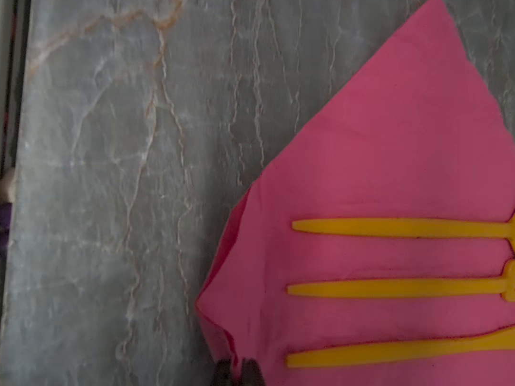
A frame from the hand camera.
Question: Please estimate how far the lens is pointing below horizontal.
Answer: 67°

